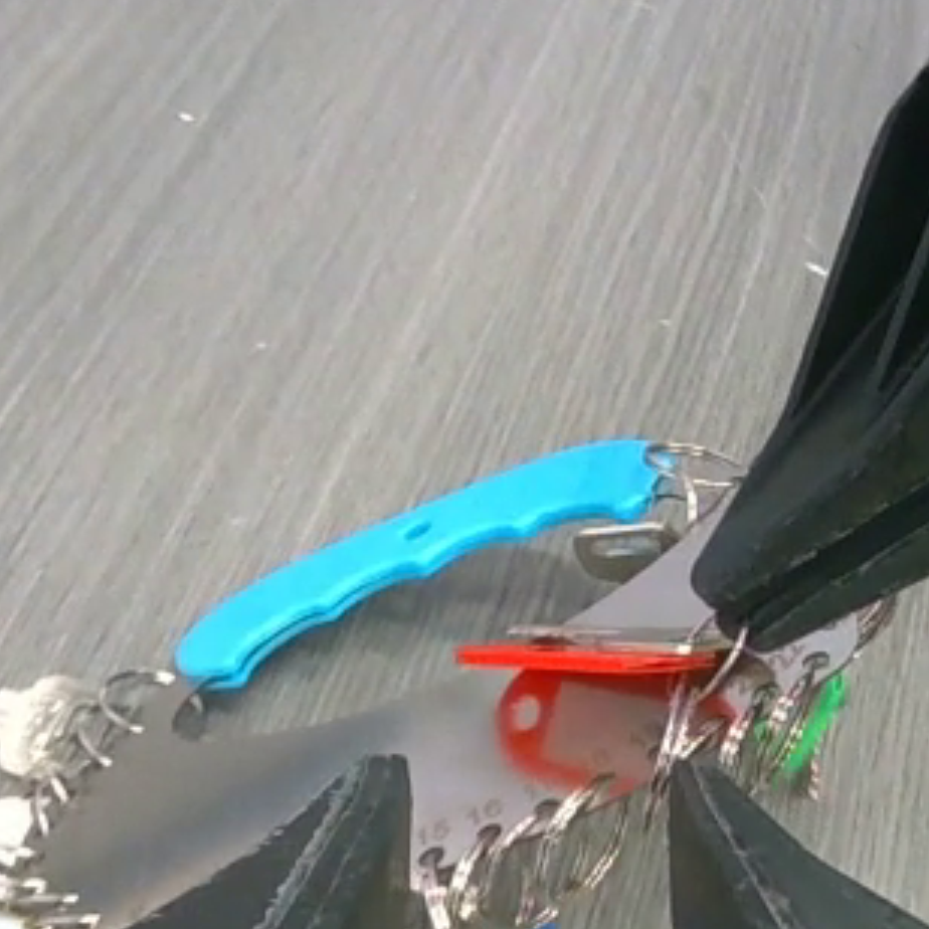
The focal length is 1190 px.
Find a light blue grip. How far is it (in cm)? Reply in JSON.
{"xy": [598, 481], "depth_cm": 26.0}
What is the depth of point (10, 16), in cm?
36.2
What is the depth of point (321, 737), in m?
0.238
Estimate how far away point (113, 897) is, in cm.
23.7
